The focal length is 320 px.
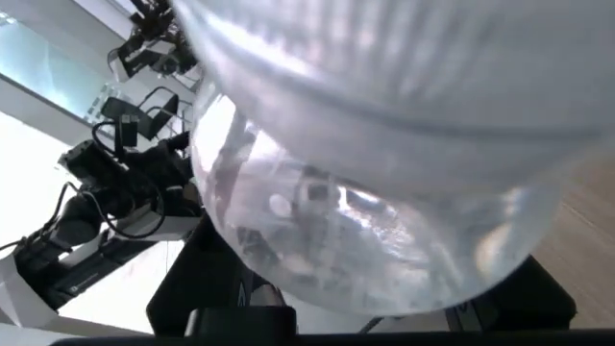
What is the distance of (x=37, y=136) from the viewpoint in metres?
1.79

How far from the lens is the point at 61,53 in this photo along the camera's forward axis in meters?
2.18

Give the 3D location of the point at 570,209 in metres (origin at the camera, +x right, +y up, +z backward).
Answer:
(0.297, -0.042, -0.353)

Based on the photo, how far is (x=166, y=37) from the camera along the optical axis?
1.24 m

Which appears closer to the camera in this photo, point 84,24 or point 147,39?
point 147,39

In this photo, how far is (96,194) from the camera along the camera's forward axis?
0.45 m

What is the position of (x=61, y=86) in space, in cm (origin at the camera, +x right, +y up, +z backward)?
(-162.8, 56.5, -205.8)

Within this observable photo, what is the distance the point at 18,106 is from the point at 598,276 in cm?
238.1

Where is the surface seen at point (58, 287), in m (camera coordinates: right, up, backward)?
(-0.399, -0.185, -0.496)

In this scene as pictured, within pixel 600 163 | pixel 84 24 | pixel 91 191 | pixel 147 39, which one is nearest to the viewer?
pixel 600 163

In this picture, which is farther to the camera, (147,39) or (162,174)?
(147,39)

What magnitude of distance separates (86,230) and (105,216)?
2.60 inches

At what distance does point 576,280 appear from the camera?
31.7 centimetres

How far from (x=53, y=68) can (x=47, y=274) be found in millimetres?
2239

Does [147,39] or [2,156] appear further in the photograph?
[2,156]

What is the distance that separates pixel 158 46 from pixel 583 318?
1.43m

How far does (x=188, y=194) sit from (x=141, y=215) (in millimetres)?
79

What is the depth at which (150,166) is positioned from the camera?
1.602ft

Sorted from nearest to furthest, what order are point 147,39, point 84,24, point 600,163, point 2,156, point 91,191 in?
1. point 600,163
2. point 91,191
3. point 147,39
4. point 2,156
5. point 84,24

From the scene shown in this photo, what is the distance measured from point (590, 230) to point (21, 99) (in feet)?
7.74

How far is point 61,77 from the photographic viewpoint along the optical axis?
2081mm

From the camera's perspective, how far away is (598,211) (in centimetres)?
33.6

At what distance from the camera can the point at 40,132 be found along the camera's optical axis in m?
1.80
